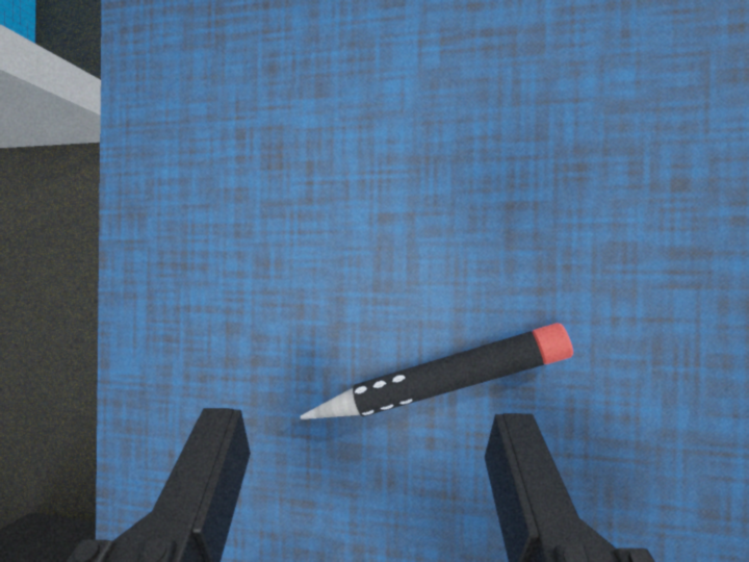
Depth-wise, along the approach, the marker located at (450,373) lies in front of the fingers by 3.5 centimetres.
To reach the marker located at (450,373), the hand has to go right.
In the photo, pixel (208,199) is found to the left of the gripper.
